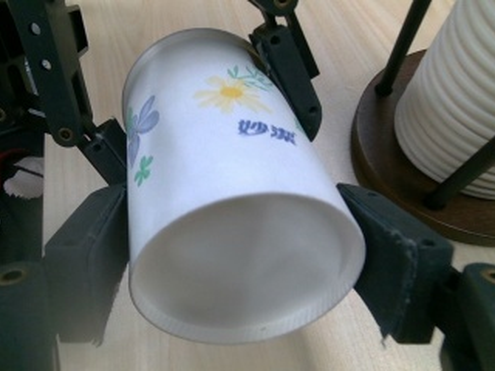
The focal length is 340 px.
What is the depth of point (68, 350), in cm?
16.4
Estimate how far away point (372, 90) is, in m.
0.176
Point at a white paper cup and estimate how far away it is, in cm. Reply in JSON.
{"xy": [248, 245], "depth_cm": 6.4}
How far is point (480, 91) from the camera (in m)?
0.107
